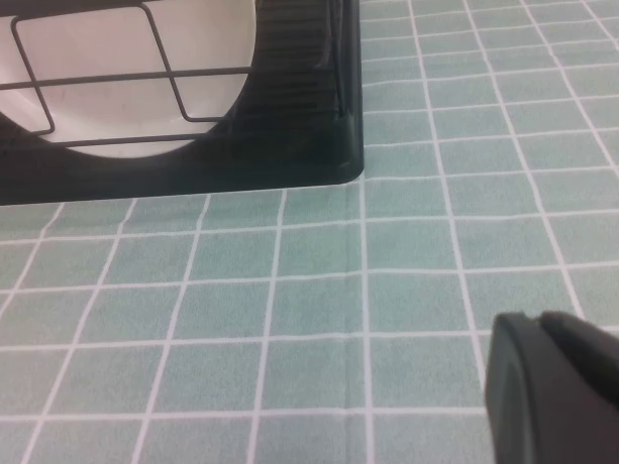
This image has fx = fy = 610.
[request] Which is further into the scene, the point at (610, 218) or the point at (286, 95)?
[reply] the point at (286, 95)
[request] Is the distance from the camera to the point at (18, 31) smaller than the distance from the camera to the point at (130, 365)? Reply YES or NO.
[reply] NO
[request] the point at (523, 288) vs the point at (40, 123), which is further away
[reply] the point at (40, 123)
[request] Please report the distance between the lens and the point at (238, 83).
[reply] 36.6 cm
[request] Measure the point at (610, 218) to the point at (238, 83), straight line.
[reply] 21.8 cm
